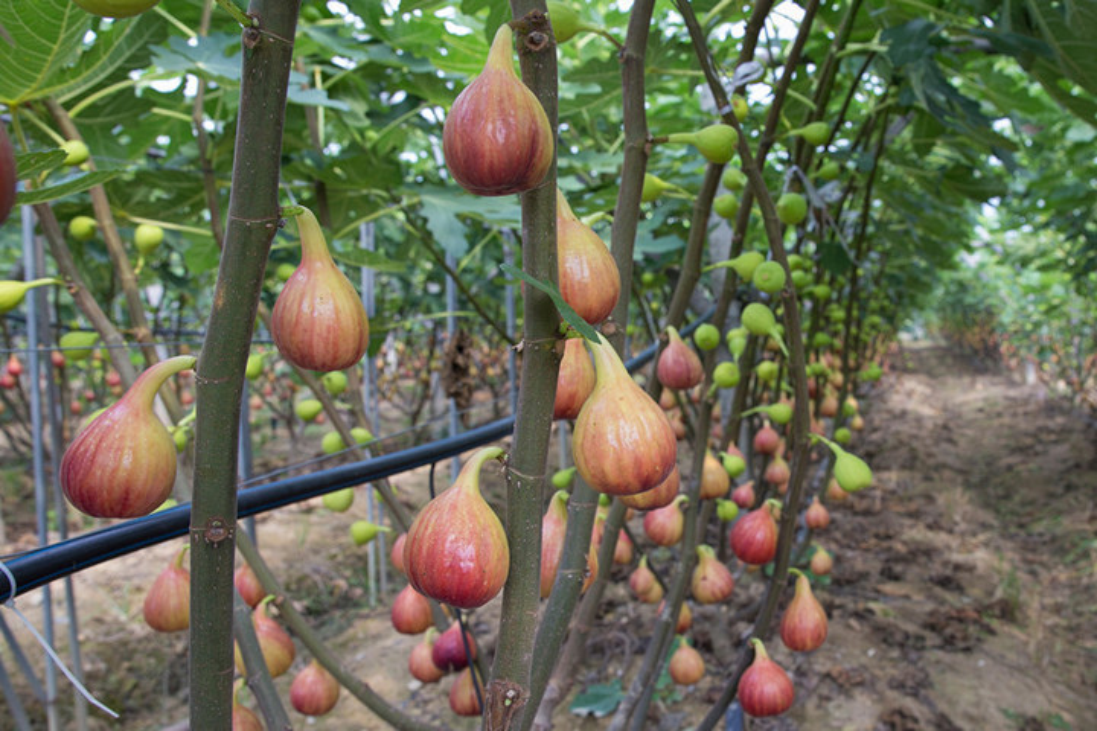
<question>Along its longest axis, how long is the red striped fig at (497,128) (m)? No need to be exact.</question>
<answer>~0.07 m.</answer>
<question>I'm about to grab the red striped fig at (497,128). How wide is it (m)? No need to be exact.</question>
<answer>~0.05 m.</answer>
